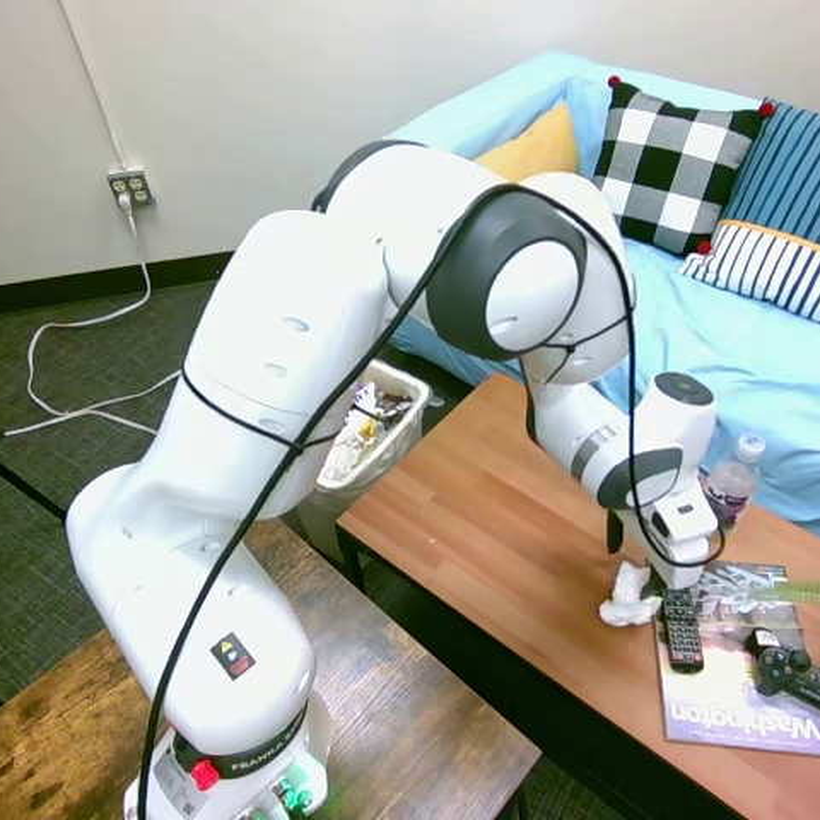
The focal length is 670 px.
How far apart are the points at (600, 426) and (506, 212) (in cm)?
40.5
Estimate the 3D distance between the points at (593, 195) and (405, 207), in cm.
15.0
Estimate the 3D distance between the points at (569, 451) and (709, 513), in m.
0.196
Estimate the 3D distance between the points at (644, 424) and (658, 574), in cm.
25.4
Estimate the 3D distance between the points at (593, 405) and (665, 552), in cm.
21.7
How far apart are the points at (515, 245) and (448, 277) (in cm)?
4.1
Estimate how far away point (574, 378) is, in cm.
57.2
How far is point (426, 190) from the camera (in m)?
0.408
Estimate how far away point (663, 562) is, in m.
0.829
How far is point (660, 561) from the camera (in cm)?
83.6
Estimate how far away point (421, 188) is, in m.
0.411
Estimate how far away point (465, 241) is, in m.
0.374
